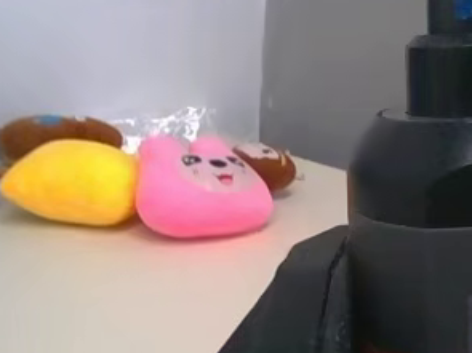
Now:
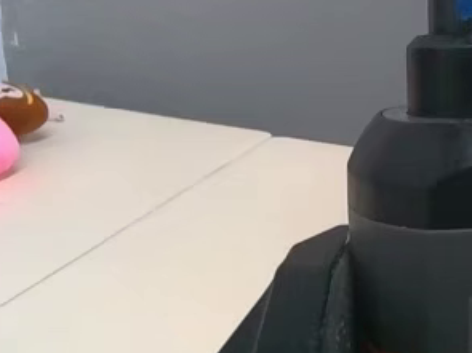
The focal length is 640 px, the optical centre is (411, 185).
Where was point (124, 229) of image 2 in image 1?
hidden
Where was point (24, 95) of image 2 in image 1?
[279, 156]
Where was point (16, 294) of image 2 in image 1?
hidden
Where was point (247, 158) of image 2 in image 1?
hidden
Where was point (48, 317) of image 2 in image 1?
out of view
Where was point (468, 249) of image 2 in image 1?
moved
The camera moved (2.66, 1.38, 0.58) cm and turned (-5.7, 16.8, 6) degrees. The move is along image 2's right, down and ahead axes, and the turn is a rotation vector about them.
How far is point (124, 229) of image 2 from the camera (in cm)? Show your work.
In image 1: hidden, so can't triangulate
Depth by eye ≈ 39.4 cm
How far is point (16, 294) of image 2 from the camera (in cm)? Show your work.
In image 1: hidden, so can't triangulate
Depth by eye ≈ 30.9 cm
